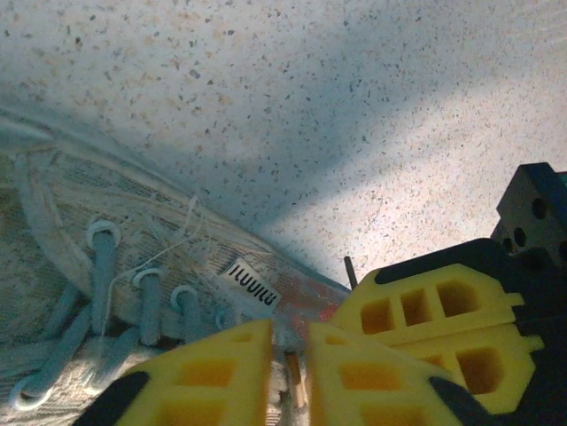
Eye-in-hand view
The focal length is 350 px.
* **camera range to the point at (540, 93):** 37 centimeters
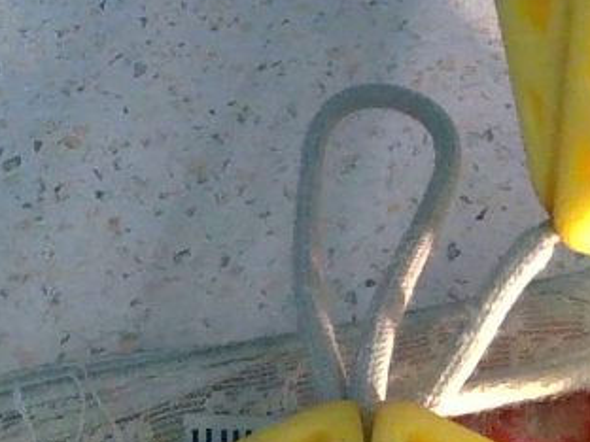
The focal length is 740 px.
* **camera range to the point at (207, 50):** 20 centimeters
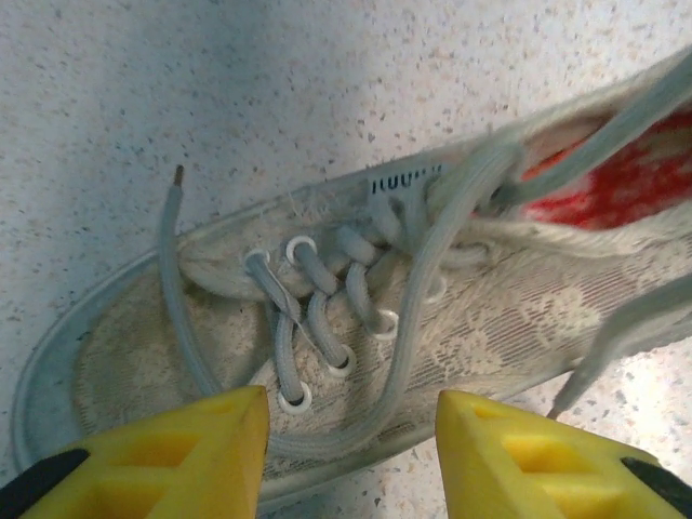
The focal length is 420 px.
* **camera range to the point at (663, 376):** 15 centimeters
